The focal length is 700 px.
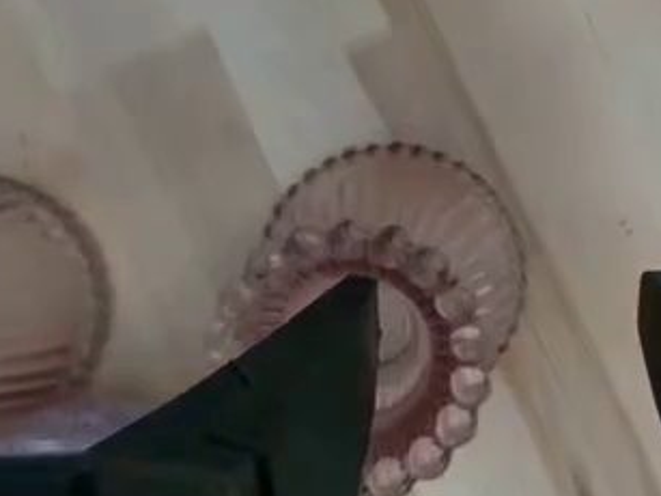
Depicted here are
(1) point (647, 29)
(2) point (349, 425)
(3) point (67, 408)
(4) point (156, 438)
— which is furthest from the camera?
(3) point (67, 408)

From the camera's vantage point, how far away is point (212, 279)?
0.195m

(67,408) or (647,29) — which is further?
(67,408)

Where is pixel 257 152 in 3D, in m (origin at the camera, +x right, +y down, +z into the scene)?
(-0.018, -0.025, 0.189)

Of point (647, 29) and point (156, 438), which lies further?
point (647, 29)

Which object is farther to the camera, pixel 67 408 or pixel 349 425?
pixel 67 408

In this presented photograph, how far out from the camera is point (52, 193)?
7.86 inches

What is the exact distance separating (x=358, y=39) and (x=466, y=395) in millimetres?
96

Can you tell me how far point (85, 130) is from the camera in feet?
0.645

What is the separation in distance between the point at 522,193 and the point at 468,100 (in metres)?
0.028

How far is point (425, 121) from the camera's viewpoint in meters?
0.181

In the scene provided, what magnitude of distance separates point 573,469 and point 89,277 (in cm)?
13.7

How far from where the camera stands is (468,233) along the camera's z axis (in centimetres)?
16.9

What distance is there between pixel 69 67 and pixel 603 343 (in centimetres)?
15.8

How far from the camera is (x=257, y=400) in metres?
0.070

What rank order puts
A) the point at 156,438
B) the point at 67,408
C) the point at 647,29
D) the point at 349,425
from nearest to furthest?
1. the point at 156,438
2. the point at 349,425
3. the point at 647,29
4. the point at 67,408

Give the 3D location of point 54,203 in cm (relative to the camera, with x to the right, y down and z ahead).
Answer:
(-7.1, -1.2, 20.0)

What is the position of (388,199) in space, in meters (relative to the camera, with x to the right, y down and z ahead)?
(0.015, -0.012, 0.175)

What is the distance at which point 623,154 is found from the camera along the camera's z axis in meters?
0.173

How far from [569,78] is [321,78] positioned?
65 millimetres

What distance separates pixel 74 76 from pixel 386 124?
3.25 inches

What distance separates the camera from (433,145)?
0.181 m

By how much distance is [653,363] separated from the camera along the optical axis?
9.6 centimetres
